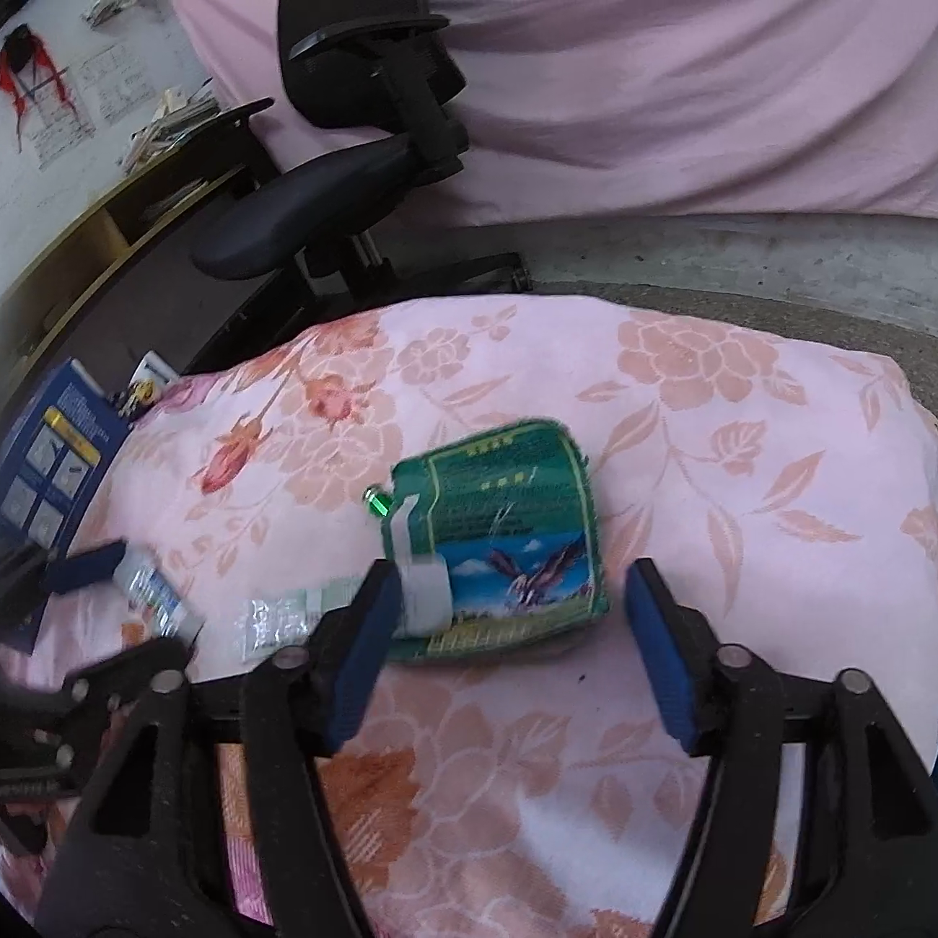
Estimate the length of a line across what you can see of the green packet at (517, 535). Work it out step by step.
Real span ~ 5.3 cm
Edges: (409, 549), (596, 526)
Apparent span = sqrt((596 - 409)**2 + (549 - 526)**2) = 188 px
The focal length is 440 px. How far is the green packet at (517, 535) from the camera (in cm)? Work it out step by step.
Depth = focal length * real span / apparent span = 440 * 5.3 / 188 = 12.4 cm
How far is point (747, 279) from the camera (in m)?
0.847
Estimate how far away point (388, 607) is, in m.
0.103
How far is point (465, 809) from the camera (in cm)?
8.4
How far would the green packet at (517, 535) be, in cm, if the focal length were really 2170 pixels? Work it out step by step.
Depth = focal length * real span / apparent span = 2170 * 5.3 / 188 = 61.2 cm
